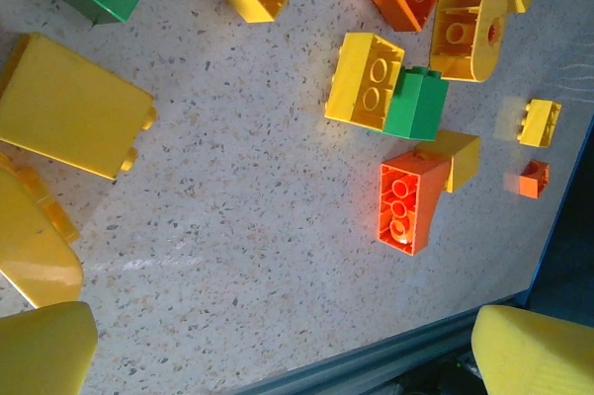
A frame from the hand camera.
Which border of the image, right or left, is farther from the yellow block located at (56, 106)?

Right

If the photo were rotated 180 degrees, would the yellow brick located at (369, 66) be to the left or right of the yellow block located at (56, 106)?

Left

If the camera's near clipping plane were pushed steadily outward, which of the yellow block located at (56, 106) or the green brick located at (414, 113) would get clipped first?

The yellow block

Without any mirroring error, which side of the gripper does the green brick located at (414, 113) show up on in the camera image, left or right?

Right

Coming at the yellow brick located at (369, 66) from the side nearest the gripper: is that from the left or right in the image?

Left

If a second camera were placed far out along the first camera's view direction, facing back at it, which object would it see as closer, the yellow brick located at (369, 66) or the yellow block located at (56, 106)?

The yellow brick

